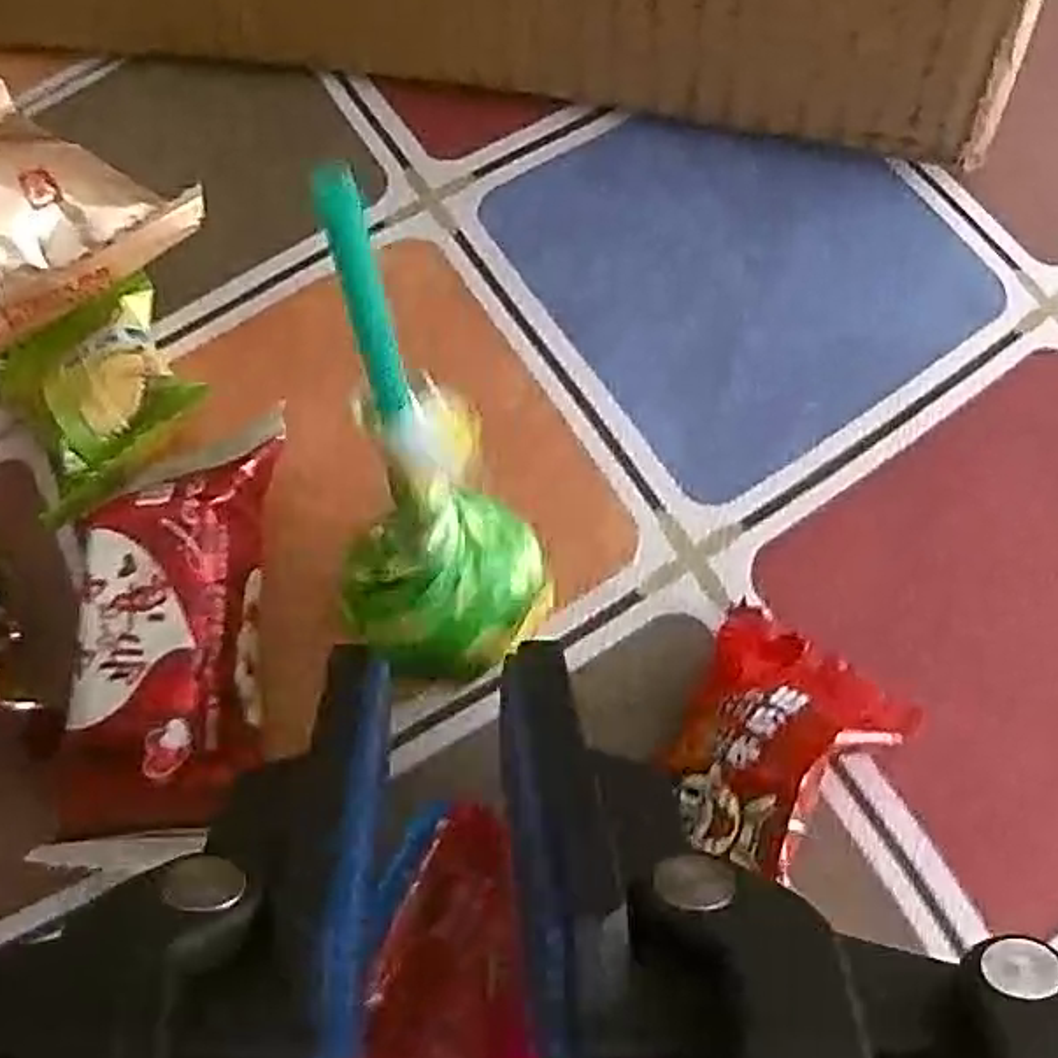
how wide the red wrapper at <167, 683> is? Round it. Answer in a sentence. The span of the red wrapper at <167, 683> from edge to edge is 2 centimetres.
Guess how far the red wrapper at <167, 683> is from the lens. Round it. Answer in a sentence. In camera coordinates, the red wrapper at <167, 683> has a depth of 12 centimetres.
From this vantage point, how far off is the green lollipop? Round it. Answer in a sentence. From where the picture was taken, the green lollipop is about 12 centimetres away.
